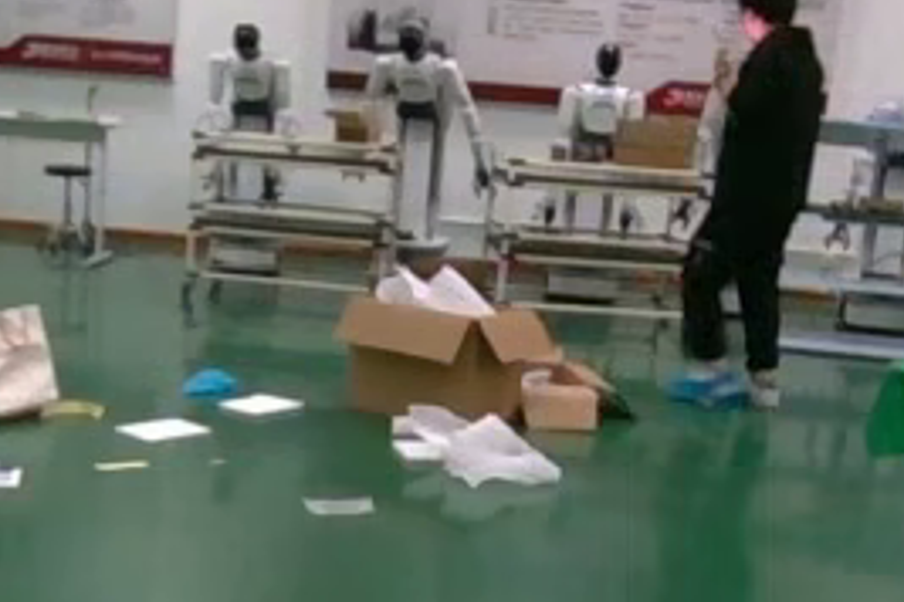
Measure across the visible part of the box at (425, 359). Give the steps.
True span ≈ 58.5 cm
Endpoints: (348, 354), (527, 367)
Apparent span = √((527 − 348)² + (367 − 354)²) = 179 px
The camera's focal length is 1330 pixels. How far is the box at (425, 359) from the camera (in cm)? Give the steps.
Distance = focal length × true span / apparent span = 1330 × 58.5 / 179 = 434.7 cm
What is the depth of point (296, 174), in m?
6.327
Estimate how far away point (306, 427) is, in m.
4.196
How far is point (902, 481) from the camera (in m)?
3.998
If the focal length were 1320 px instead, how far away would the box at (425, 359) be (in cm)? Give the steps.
Distance = focal length × true span / apparent span = 1320 × 58.5 / 179 = 431.4 cm
